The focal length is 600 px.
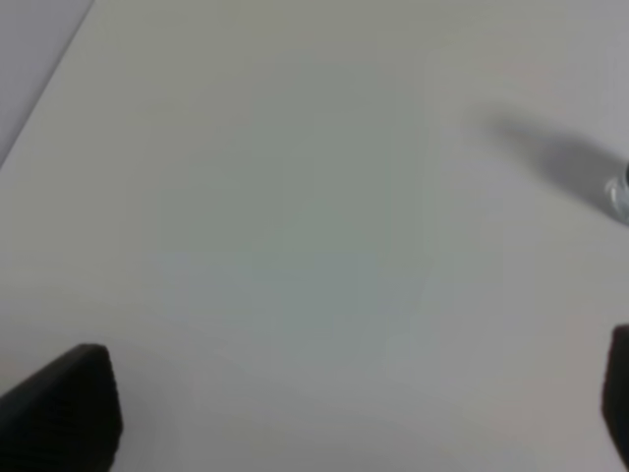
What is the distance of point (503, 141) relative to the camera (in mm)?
456

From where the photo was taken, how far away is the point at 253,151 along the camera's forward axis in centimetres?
43.4

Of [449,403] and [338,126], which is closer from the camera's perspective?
[449,403]

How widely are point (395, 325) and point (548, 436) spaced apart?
3.86 inches

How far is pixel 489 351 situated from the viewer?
1.135ft

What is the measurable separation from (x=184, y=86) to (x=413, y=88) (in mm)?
183

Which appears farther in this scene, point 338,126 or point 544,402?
point 338,126

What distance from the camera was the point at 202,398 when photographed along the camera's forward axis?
31.8cm

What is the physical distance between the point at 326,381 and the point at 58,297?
0.164m

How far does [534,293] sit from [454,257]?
0.172 feet

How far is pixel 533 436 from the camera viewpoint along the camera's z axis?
315mm

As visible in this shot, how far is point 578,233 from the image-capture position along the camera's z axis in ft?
1.328

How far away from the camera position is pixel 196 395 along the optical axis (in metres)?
0.319

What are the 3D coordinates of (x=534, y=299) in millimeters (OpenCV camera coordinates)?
(136, 41, 370)

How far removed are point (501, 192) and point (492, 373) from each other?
14.2 centimetres

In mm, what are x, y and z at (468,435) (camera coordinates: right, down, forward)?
(81, 105, 313)

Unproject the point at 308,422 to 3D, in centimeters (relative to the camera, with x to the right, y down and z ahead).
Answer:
(-0.3, 9.9, 31.3)

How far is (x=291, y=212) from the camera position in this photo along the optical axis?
403 millimetres

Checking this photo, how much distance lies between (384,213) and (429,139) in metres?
0.084

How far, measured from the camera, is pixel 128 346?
0.335 m
